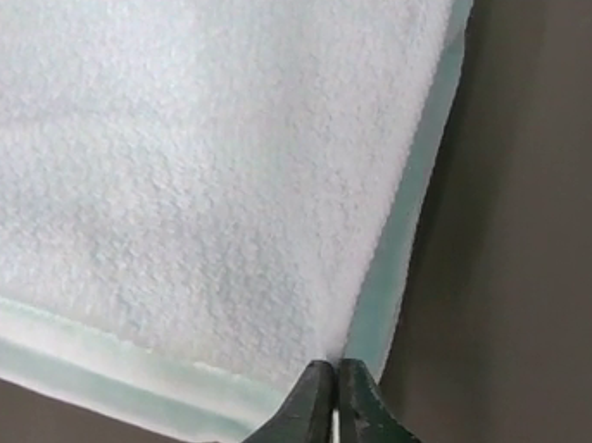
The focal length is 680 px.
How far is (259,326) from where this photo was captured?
0.535 feet

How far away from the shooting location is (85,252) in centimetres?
18.0

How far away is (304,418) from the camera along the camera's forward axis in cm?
10.4

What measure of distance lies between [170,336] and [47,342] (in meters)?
0.041

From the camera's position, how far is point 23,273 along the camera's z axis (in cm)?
18.6

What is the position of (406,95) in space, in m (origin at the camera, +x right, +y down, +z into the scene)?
(0.025, -0.028, 0.154)

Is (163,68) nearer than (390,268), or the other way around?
(390,268)

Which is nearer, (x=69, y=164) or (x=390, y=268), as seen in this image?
(x=390, y=268)

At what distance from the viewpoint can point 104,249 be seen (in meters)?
0.179

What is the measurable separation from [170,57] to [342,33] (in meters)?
0.046

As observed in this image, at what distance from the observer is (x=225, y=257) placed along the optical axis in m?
0.168

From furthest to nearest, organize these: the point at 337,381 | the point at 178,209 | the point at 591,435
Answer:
the point at 178,209 > the point at 591,435 > the point at 337,381

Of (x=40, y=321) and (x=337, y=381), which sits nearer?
(x=337, y=381)

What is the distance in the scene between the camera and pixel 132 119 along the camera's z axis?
182 millimetres

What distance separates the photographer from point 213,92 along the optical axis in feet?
0.570

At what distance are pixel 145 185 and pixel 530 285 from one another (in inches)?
3.92

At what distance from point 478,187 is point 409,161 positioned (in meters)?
0.022

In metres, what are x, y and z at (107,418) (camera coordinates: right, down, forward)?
(-0.054, 0.057, 0.196)

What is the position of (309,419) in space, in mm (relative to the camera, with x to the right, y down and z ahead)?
(2, 31, 103)

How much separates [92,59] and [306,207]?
0.238ft

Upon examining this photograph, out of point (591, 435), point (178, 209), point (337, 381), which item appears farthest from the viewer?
point (178, 209)

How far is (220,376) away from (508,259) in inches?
3.04

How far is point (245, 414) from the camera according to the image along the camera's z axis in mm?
170
